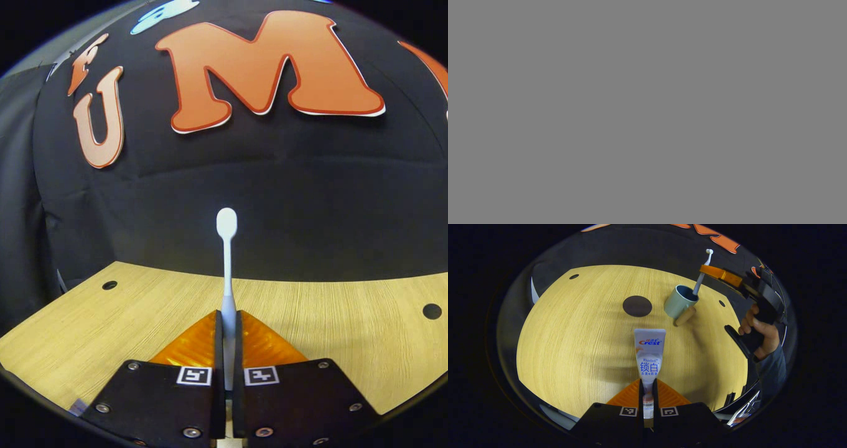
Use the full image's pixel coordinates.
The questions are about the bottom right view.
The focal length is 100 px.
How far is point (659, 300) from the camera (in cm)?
39.8
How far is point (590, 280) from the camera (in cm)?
39.5
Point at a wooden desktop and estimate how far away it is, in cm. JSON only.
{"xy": [573, 342], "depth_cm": 26.5}
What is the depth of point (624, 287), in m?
0.401
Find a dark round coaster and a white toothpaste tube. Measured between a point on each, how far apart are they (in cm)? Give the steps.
Dark round coaster: at (637, 306), depth ≈ 36.2 cm
White toothpaste tube: at (648, 354), depth ≈ 13.2 cm
Difference in the image plane ≈ 16.7 cm
Depth difference = 36.2 - 13.2 = 23.0 cm
Distance = √(difference in the image plane² + depth difference²) = √(16.7² + 23.0²) = 28.4 cm
